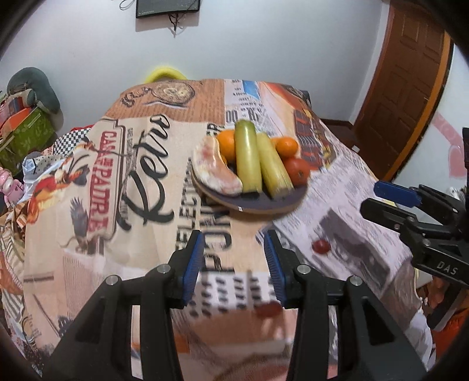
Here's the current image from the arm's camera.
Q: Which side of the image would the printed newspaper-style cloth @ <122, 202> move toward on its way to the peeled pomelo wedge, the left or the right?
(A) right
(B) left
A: (A)
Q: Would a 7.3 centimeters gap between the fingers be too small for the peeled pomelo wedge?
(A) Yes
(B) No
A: (B)
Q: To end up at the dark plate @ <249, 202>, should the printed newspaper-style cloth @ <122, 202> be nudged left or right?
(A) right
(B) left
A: (A)
